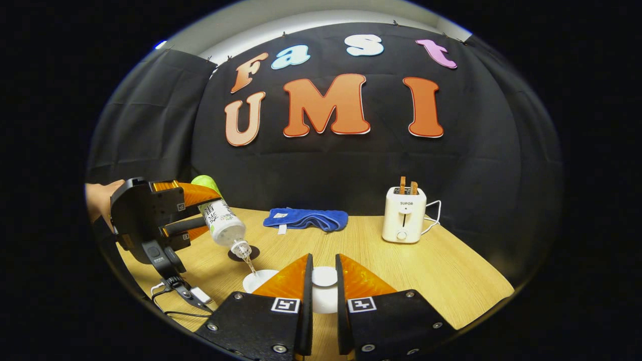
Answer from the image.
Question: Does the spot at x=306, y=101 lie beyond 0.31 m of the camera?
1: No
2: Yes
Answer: 2

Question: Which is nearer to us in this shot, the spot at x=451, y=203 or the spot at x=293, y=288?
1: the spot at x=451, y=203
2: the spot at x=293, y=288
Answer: 2

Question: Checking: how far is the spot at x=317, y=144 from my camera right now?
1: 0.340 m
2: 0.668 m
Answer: 2

